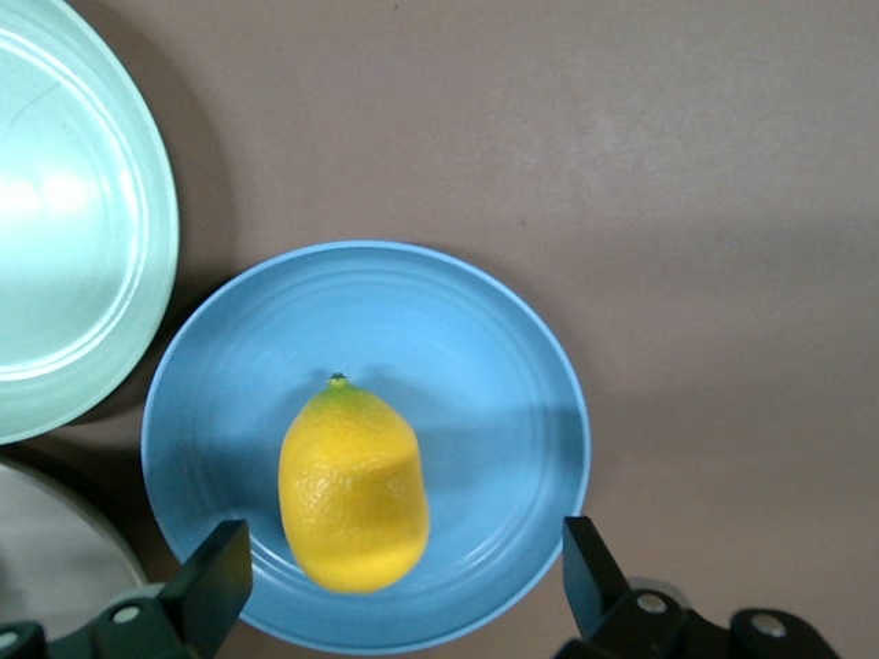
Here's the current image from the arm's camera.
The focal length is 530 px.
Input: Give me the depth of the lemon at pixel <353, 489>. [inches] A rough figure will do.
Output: 8 inches
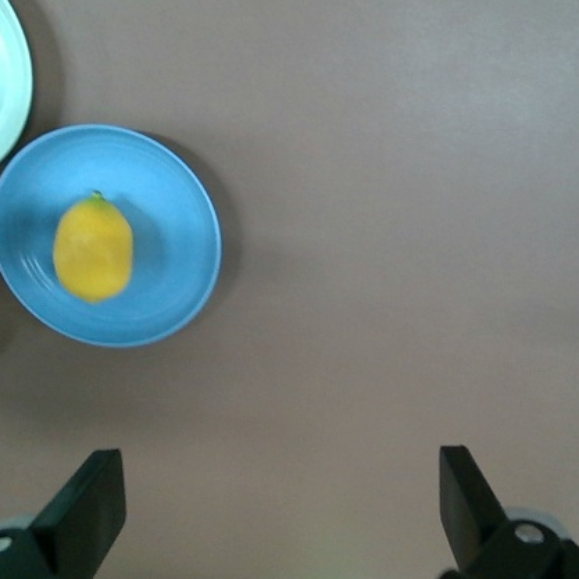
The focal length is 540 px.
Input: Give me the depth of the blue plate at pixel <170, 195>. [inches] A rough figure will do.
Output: 18 inches
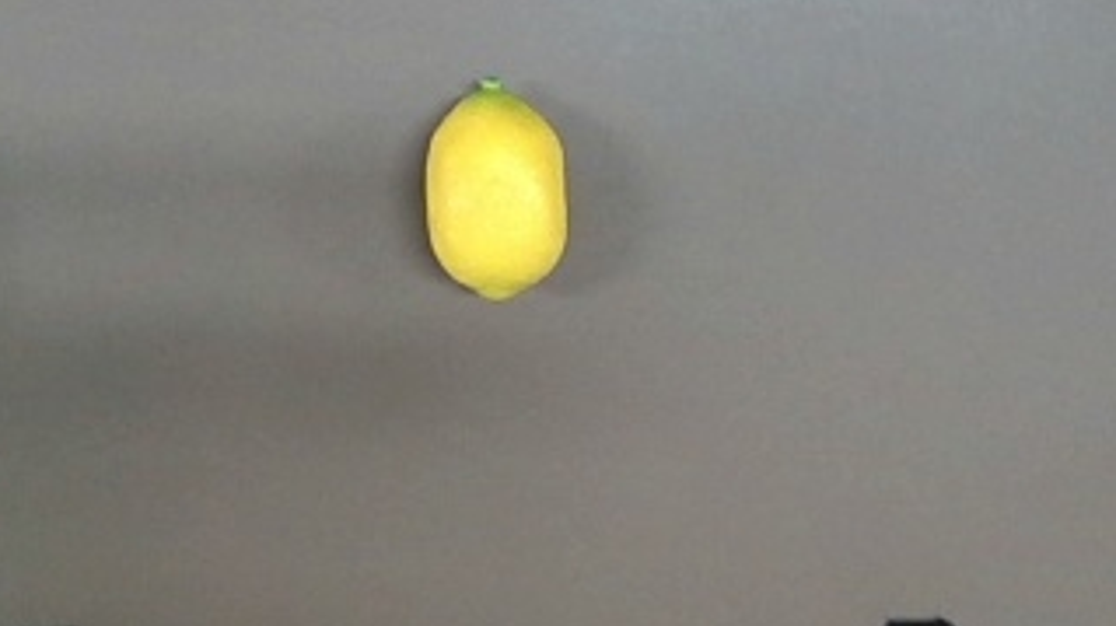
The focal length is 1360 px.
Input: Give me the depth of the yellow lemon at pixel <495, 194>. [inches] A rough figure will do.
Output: 21 inches
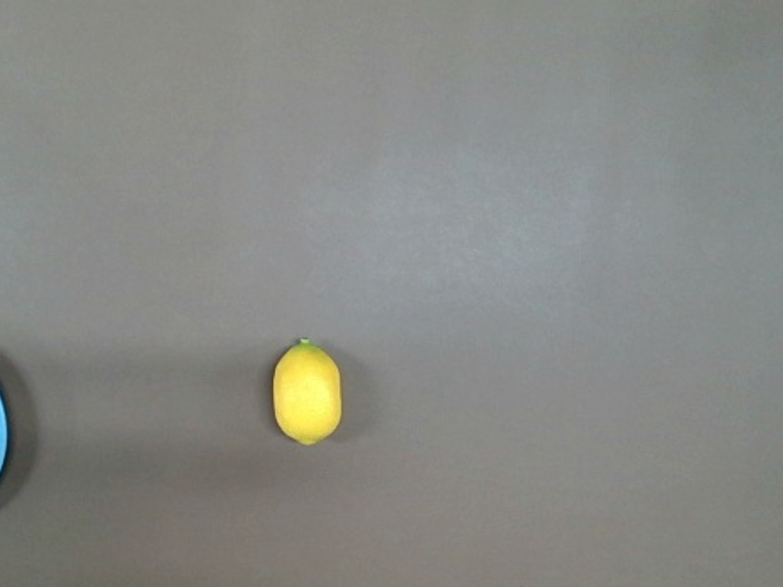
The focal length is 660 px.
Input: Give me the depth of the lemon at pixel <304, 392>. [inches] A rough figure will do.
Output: 21 inches
